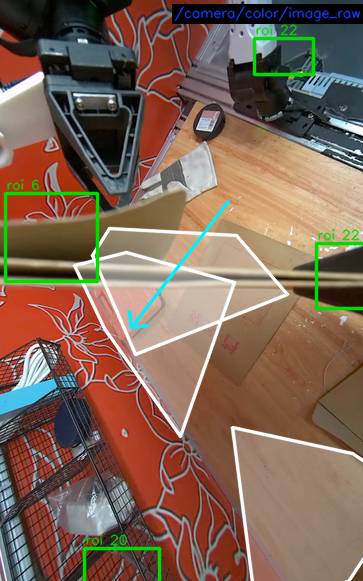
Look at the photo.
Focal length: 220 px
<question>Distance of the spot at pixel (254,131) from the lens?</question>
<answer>20.1 inches</answer>
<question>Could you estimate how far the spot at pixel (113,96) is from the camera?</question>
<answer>6.3 inches</answer>
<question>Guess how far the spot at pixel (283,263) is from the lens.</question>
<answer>18.9 inches</answer>
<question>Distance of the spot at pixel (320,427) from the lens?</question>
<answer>17.8 inches</answer>
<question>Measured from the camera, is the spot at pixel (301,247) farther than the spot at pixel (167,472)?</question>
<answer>No</answer>
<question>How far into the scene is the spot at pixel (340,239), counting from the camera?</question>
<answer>16.8 inches</answer>
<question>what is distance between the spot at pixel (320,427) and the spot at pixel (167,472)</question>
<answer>13.9 inches</answer>
